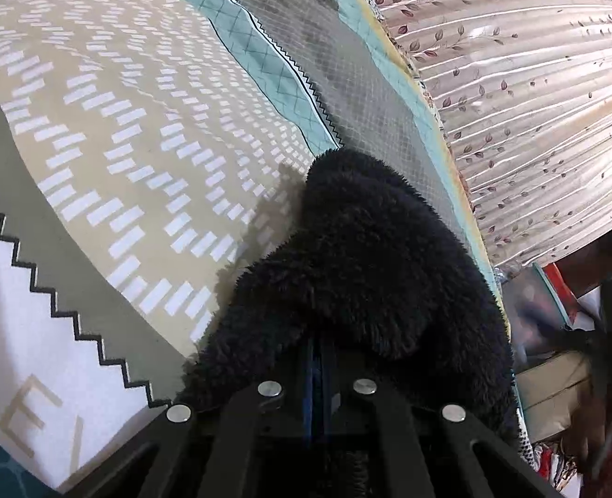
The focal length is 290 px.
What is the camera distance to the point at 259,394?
70 mm

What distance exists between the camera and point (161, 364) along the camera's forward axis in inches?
2.93

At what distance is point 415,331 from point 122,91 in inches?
6.59

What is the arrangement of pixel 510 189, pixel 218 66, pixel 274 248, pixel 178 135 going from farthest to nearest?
pixel 510 189
pixel 218 66
pixel 274 248
pixel 178 135

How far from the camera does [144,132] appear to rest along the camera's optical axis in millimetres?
110

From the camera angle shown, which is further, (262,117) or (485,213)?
(485,213)

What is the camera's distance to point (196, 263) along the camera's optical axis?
0.11 meters

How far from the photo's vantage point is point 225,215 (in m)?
0.14

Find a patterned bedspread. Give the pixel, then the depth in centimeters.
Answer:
(132, 140), 10.2 centimeters

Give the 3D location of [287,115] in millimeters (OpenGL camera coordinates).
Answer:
(-22, 158, -310)

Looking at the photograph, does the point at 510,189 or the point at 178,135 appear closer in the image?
the point at 178,135

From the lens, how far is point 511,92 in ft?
2.87

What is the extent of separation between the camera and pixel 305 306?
0.317 ft

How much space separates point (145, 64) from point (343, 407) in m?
0.20

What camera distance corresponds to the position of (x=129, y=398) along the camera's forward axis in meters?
0.06

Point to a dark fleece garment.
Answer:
(369, 261)

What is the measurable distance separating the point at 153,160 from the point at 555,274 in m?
1.86

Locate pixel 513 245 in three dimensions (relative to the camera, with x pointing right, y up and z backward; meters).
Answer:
(1.191, 0.034, -1.325)

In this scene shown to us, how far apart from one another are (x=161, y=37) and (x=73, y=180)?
164mm
